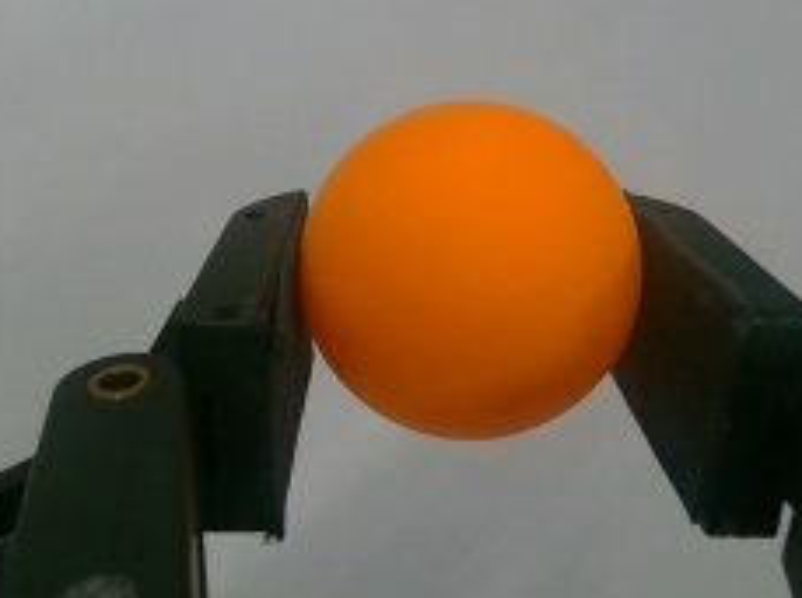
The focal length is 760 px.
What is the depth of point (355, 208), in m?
0.09
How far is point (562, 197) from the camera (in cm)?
8.6
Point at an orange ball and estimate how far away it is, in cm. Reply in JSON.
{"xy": [471, 239], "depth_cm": 8.2}
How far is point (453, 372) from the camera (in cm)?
8.4
